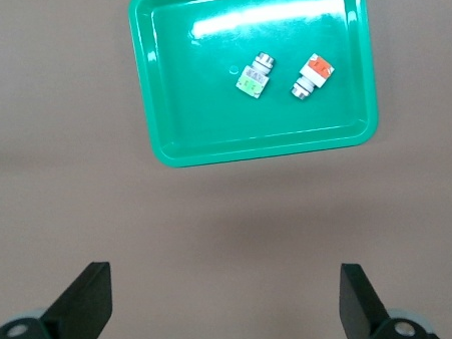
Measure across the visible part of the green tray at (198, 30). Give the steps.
Real span: about 32.8 cm
Edges: (139, 77), (370, 46)
Span in the image = sqrt((370 - 139)^2 + (77 - 46)^2) = 233 px
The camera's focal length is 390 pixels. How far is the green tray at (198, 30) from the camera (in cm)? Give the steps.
Distance from the camera = focal length * real span / span in the image = 390 * 32.8 / 233 = 54.9 cm
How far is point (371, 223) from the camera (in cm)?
59.0
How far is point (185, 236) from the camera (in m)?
0.618
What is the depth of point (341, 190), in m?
0.587
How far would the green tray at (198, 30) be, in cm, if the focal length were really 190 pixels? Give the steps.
Distance from the camera = focal length * real span / span in the image = 190 * 32.8 / 233 = 26.7 cm
